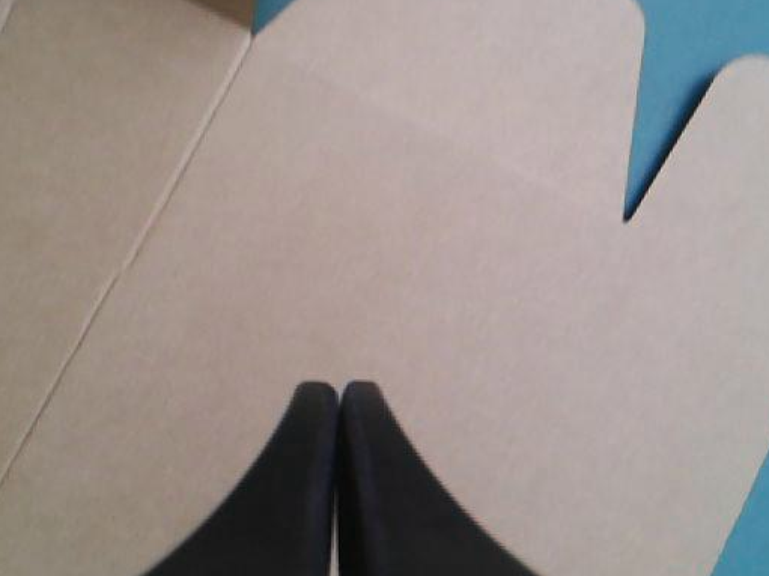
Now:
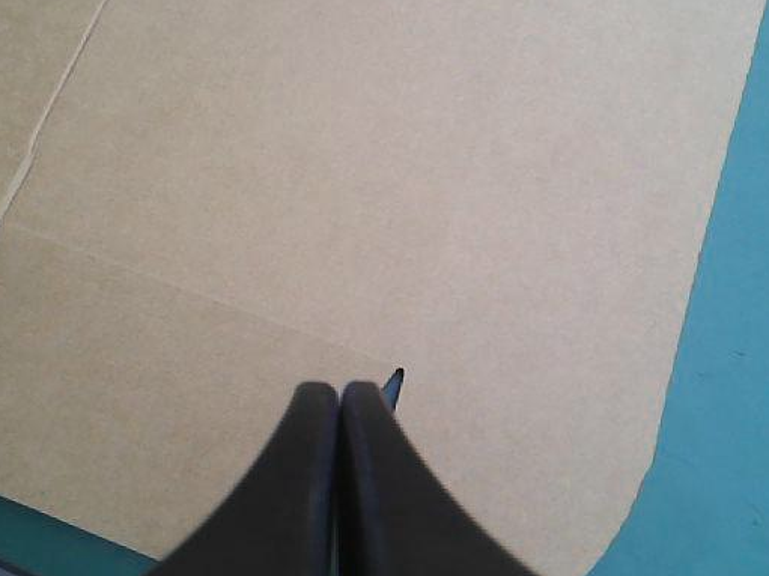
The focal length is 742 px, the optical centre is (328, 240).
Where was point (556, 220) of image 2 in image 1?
out of view
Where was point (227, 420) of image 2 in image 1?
out of view
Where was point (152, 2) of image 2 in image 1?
[124, 364]
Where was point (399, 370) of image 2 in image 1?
out of view
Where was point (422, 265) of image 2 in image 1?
out of view
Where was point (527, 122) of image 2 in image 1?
hidden
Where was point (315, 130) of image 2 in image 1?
hidden
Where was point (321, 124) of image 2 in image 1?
hidden
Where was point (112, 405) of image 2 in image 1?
out of view
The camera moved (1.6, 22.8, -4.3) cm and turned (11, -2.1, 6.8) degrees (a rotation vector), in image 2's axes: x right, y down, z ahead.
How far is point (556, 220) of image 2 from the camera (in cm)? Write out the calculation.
Match in image 1: out of view, so can't triangulate
Estimated depth ≈ 31.1 cm
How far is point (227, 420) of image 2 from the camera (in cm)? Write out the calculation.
Match in image 1: out of view, so can't triangulate
Estimated depth ≈ 28.9 cm
